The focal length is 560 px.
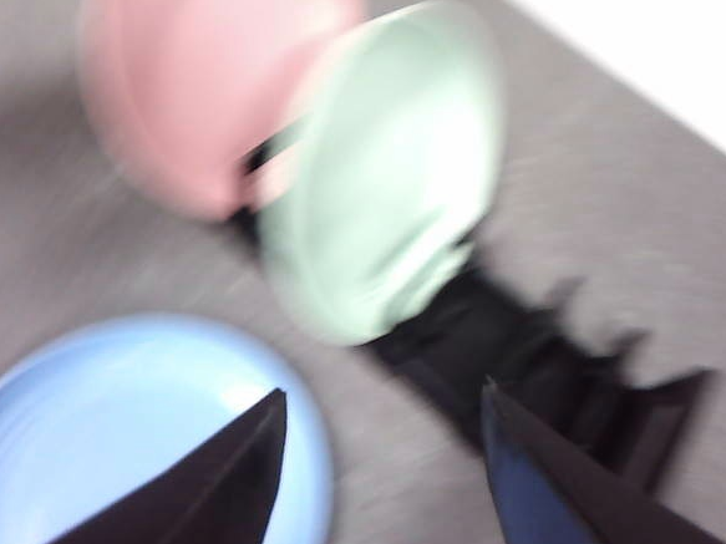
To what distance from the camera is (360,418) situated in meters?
0.367

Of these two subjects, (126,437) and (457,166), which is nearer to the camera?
(126,437)

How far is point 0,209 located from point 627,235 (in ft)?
1.613

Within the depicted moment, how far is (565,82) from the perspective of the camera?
587mm

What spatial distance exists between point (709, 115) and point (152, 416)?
0.616 meters

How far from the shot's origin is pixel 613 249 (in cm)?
48.8

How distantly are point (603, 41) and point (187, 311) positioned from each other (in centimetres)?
54.1

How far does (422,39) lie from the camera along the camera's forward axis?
0.326m

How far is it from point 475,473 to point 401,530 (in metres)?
0.061

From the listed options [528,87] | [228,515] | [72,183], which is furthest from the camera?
[528,87]

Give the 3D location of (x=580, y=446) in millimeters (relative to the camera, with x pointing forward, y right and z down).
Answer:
(374, 146, 117)

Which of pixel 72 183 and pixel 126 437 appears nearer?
pixel 126 437

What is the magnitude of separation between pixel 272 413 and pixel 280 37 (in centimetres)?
35.9

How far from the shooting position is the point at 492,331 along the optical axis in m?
0.410

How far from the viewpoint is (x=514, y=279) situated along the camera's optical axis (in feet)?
1.470

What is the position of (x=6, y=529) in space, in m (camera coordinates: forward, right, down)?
(0.300, -0.186, 0.135)

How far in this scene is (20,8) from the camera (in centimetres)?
46.4

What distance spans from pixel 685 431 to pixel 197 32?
1.276ft

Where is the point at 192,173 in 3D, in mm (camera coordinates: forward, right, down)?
(367, -110, -63)

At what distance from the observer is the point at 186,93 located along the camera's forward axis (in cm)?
36.7

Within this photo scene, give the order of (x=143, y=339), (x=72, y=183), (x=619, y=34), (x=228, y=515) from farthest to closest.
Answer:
(x=619, y=34) > (x=72, y=183) > (x=143, y=339) > (x=228, y=515)

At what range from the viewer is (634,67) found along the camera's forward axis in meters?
0.619

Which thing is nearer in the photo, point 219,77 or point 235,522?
point 235,522
